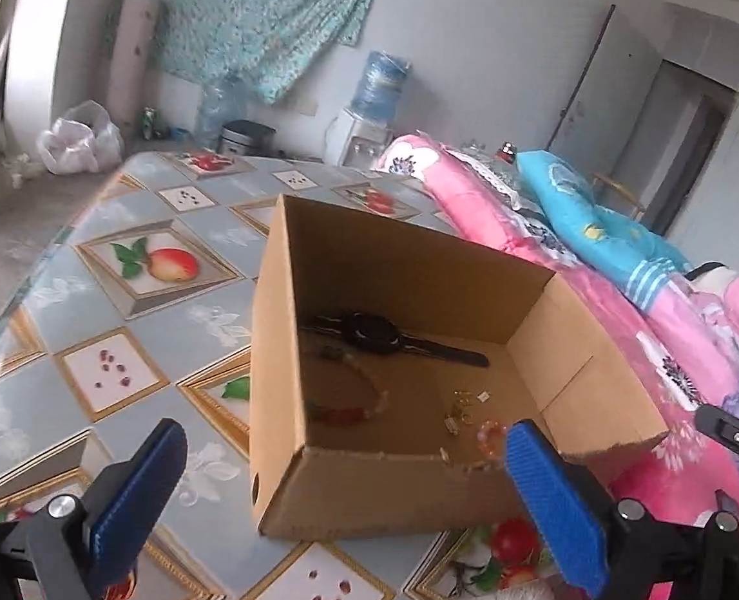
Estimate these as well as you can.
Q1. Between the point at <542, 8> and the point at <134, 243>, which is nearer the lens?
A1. the point at <134, 243>

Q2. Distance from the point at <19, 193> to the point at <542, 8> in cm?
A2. 291.5 centimeters

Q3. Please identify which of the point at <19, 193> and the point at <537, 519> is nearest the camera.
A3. the point at <537, 519>

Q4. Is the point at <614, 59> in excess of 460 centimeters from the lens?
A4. no

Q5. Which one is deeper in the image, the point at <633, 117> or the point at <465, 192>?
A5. the point at <633, 117>

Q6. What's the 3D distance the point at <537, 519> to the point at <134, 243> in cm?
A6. 41.0 centimeters

